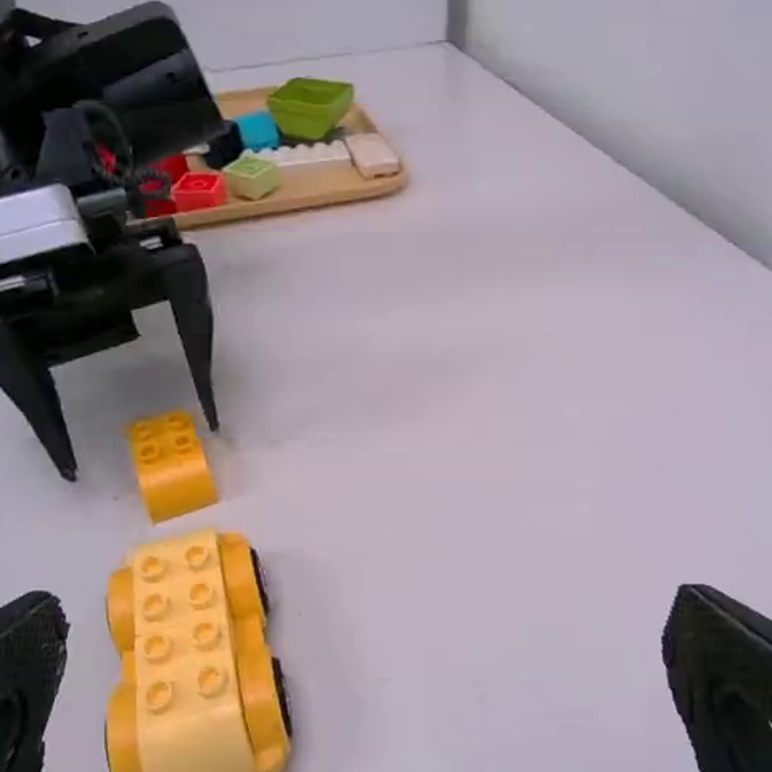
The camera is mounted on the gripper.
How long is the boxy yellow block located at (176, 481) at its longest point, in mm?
51
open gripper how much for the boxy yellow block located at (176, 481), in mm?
31
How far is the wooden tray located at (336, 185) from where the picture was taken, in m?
0.534
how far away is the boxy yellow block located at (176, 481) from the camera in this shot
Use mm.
292
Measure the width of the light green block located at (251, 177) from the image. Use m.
0.043
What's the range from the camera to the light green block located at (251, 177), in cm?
50.6
